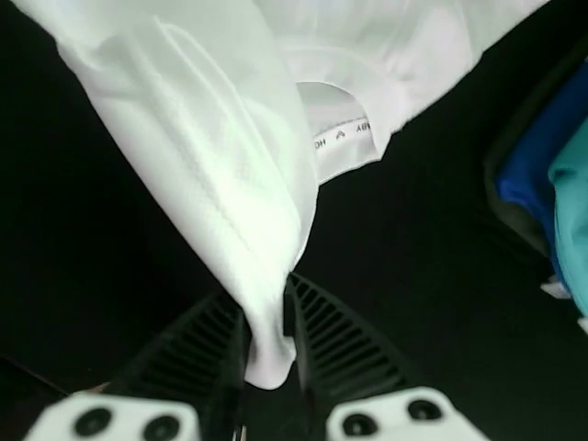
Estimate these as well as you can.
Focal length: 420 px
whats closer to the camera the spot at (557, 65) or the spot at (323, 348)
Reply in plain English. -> Of the spot at (557, 65) and the spot at (323, 348), nearest the camera position is the spot at (323, 348).
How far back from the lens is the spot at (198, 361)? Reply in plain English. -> The z-distance from the camera to the spot at (198, 361) is 9.3 cm.
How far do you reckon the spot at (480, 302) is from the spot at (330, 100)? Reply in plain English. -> The straight-line distance between the spot at (480, 302) and the spot at (330, 100) is 17.1 cm.
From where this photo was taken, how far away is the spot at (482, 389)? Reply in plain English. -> The spot at (482, 389) has a depth from the camera of 30.3 cm.
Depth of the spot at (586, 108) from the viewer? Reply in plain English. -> Seen from the camera, the spot at (586, 108) lies at a depth of 22.4 cm.
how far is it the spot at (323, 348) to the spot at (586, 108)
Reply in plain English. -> The straight-line distance between the spot at (323, 348) and the spot at (586, 108) is 21.7 cm.
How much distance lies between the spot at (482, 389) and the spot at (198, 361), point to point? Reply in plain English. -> The vector from the spot at (482, 389) to the spot at (198, 361) has a length of 28.0 cm.
